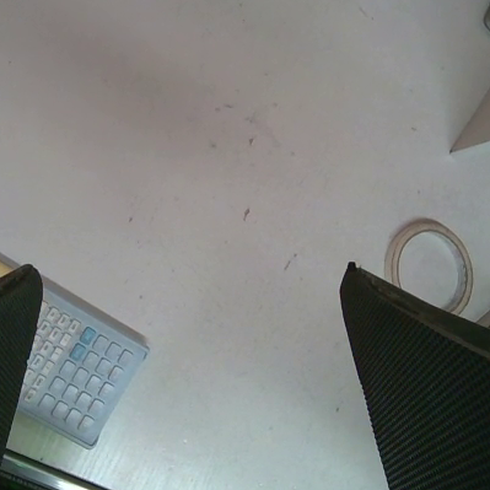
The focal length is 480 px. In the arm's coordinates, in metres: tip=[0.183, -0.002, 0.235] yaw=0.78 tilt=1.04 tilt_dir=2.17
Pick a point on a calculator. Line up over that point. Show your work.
Calculator: pixel (87, 354)
Where the gripper would land: (103, 280)
Gap right in the image ≈ -0.012 m
Gap up in the image ≈ -0.053 m
Image right, in the arm's axes = (cos(yaw), sin(yaw)) = (cos(0.78), sin(0.78)) = (0.711, 0.703)
Image up, in the arm's axes = (-sin(yaw), cos(yaw)) = (-0.703, 0.711)
Move = gap right · image right + gap up · image up = -0.012 · (0.711, 0.703) + (-0.053) · (-0.703, 0.711) = (0.029, -0.046) m
New position = tip + move = (0.183, -0.002) + (0.029, -0.046) = (0.212, -0.048) m
Distance to move = √(0.029² + (-0.046)²) = 0.054 m
Lined up to begin with (within 0.02 m)? 0.054 ≥ 0.02, so no
